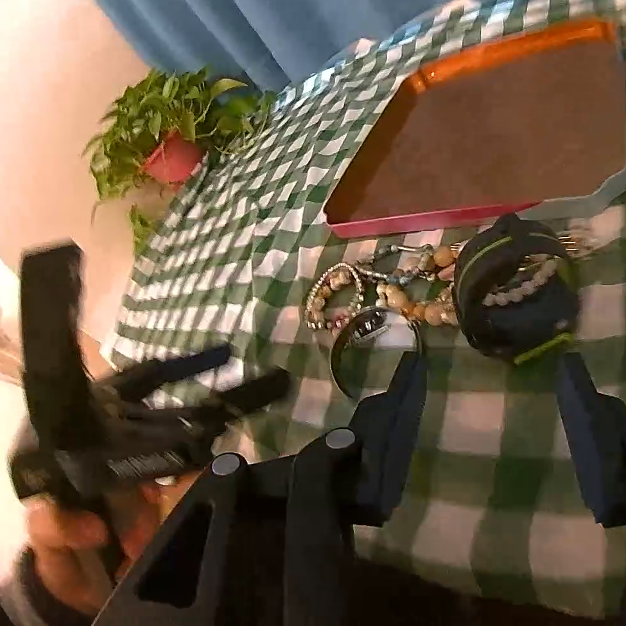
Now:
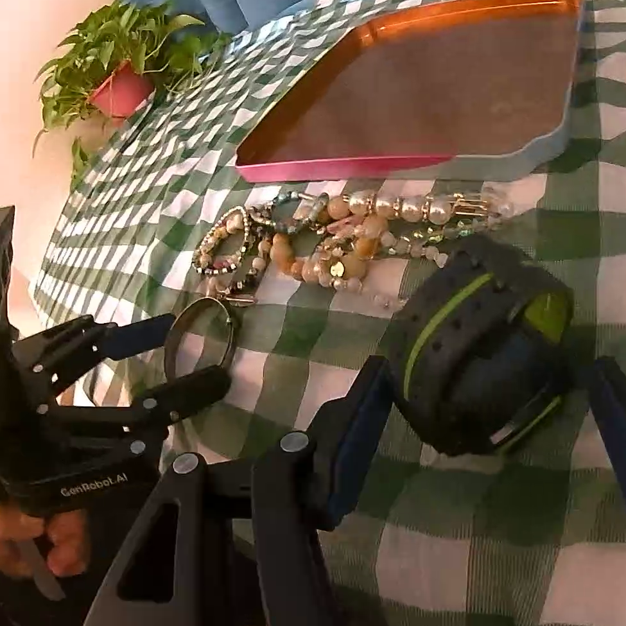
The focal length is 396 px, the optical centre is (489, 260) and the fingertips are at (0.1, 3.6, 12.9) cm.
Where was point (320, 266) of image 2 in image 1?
[447, 312]
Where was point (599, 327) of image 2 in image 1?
out of view
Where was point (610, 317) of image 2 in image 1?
out of view
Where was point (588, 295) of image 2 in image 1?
out of view
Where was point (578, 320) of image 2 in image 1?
out of view
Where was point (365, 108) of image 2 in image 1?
[437, 157]
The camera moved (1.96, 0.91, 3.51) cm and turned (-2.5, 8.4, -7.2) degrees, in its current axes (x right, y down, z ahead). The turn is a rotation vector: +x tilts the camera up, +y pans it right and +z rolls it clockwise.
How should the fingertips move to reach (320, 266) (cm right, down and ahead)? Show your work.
In image 1: (447, 312)
Lens distortion: too large to triangulate
Estimated depth ≈ 17.3 cm
Right of the camera ≈ -7.9 cm
Down from the camera ≈ 0.3 cm
Offset = (right, down, depth) − fingertips = (-7.9, 0.3, 17.3) − (0.1, 3.6, 12.9) = (-8.0, -3.3, 4.4) cm
Between the fingers? no
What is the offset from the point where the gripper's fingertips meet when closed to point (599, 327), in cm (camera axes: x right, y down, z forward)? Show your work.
In image 1: out of view, so can't triangulate
Estimated depth ≈ 13.2 cm
Right of the camera = (x − centre x) × depth ÷ focal length = (599 − 489) × 13.2 ÷ 396 = 3.7 cm
Down from the camera = (y − centre y) × depth ÷ focal length = (327 − 260) × 13.2 ÷ 396 = 2.2 cm
Offset = (right, down, depth) − fingertips = (3.7, 2.2, 13.2) − (0.1, 3.6, 12.9) = (3.6, -1.4, 0.3) cm
Between the fingers? maybe
